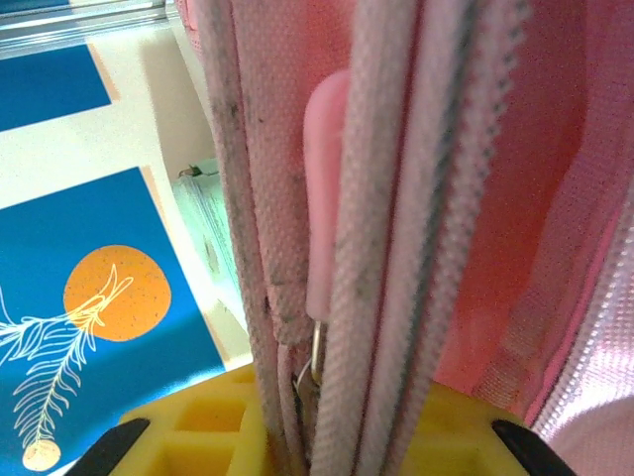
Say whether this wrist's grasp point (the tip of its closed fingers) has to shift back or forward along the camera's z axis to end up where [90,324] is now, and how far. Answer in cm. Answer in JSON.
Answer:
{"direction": "forward", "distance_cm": 53.3}

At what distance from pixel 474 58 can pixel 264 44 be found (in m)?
0.026

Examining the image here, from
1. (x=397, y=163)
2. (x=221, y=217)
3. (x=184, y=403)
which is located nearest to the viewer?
(x=397, y=163)

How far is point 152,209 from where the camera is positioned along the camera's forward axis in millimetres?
662

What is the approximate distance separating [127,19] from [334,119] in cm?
73.7

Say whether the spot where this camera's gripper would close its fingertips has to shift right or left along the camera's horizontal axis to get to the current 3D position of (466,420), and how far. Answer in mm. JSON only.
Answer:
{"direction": "right", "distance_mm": 23}

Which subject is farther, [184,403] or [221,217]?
[221,217]

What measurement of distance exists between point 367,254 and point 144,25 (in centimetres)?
76.1

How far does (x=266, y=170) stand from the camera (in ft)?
0.180

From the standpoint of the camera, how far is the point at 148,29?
0.654 meters

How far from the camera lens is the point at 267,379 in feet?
0.202

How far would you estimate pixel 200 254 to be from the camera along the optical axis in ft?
2.145

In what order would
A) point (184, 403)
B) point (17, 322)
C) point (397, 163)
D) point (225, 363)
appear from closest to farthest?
point (397, 163) < point (184, 403) < point (17, 322) < point (225, 363)

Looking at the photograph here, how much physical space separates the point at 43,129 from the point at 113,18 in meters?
0.210

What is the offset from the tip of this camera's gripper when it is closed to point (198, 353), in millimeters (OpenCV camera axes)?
(-209, 176, 602)

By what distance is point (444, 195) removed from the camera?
4.5 cm

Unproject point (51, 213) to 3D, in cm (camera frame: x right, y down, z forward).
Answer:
(-41.3, -3.6, 60.4)

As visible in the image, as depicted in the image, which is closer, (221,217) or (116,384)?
(221,217)

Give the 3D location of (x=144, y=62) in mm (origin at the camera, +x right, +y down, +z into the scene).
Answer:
(-288, -294, 653)

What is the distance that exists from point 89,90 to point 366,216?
28.40 inches

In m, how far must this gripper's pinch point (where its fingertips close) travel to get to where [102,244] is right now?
0.642

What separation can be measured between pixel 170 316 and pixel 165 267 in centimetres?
8.7

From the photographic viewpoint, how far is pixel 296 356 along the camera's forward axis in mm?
61

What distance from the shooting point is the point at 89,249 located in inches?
24.65

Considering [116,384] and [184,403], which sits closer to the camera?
[184,403]

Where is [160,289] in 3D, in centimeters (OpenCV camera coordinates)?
(-26.5, 9.1, 67.0)

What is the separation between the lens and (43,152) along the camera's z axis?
59.8cm
